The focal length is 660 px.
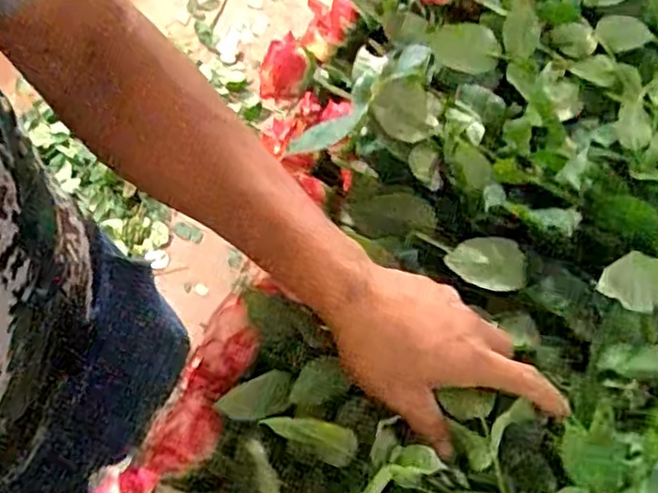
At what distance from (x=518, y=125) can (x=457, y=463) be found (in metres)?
0.277

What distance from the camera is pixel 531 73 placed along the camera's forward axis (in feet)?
2.018

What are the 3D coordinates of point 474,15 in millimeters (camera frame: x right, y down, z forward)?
(137, -218, 634)

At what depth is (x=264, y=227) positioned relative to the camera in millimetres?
394

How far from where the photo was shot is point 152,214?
1.481 m

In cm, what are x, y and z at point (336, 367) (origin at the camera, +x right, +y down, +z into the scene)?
(0.5, 8.0, 43.7)

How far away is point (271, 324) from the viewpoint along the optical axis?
1.439 feet

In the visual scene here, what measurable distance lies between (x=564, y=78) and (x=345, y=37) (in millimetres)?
211

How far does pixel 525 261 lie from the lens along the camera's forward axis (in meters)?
0.501

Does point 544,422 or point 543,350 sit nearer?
point 544,422

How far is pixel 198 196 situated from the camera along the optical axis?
399 millimetres

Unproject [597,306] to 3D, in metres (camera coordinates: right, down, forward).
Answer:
(0.187, 0.042, 0.475)

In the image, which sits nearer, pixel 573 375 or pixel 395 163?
pixel 573 375

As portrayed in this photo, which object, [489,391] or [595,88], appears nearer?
[489,391]

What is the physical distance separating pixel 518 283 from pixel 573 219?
0.203 ft

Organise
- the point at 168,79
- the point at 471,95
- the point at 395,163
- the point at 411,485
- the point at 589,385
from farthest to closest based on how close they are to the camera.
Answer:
the point at 471,95, the point at 395,163, the point at 589,385, the point at 411,485, the point at 168,79

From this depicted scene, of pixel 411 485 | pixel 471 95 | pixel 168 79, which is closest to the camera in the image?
pixel 168 79

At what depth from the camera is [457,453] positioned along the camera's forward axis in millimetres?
420

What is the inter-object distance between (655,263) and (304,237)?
260 mm

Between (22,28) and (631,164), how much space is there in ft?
1.534

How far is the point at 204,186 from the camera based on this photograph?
1.302 feet

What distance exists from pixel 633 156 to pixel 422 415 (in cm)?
30.4

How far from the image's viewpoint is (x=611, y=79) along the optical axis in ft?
1.906
